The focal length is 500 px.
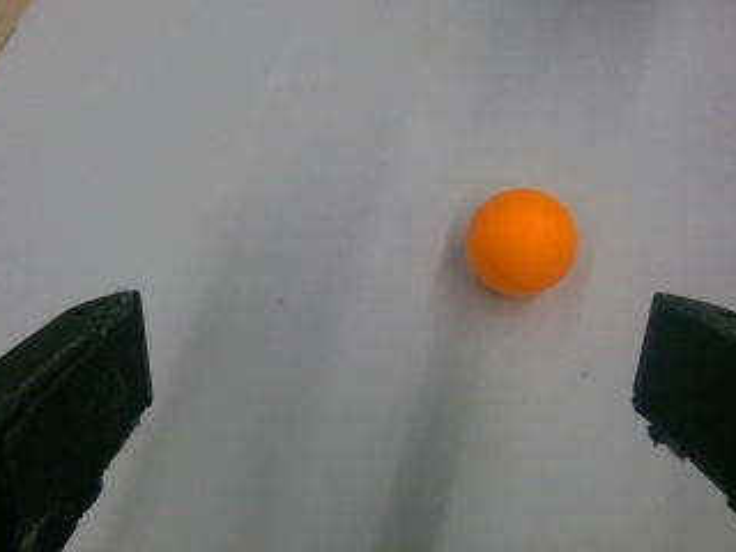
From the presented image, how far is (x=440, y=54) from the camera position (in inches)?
10.00

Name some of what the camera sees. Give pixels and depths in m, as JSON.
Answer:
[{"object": "orange ball", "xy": [523, 242], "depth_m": 0.176}]

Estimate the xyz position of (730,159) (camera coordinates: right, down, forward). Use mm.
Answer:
(150, -48, 211)

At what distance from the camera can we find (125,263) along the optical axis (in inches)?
9.57

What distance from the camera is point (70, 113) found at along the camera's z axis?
11.19 inches

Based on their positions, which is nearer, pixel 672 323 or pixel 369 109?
pixel 672 323

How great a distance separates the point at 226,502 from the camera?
0.20 metres

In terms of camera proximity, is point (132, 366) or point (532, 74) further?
point (532, 74)

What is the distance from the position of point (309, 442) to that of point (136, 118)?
202mm

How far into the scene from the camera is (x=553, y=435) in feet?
0.61

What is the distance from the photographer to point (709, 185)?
209 mm

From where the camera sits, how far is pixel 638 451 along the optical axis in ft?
0.59

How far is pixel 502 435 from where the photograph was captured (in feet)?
0.62

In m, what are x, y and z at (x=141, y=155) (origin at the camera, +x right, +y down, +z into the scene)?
(-0.123, -0.065, 0.265)

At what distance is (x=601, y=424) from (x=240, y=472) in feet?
0.46

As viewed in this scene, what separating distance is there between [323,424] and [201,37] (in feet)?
0.76

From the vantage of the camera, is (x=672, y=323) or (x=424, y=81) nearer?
(x=672, y=323)

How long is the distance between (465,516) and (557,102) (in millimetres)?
183
